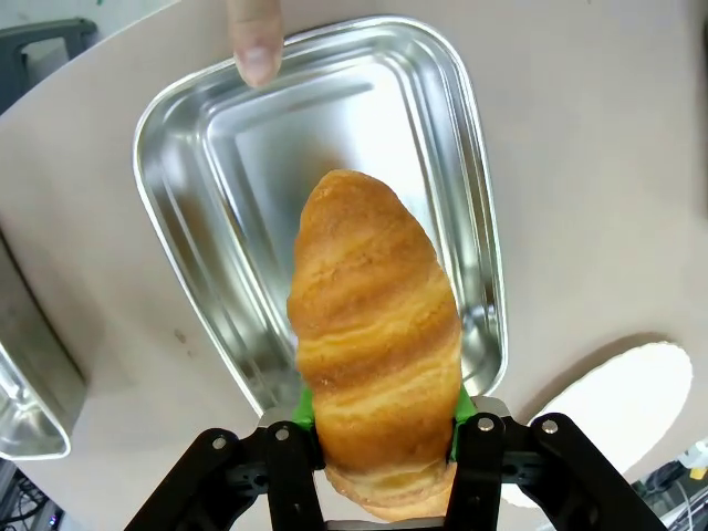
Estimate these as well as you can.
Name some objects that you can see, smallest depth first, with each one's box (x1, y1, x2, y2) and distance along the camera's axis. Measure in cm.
1. silver metal tray: [134, 17, 507, 413]; 18.6 cm
2. silver metal container: [0, 235, 86, 461]; 18.6 cm
3. white oval plate: [502, 343, 693, 508]; 29.4 cm

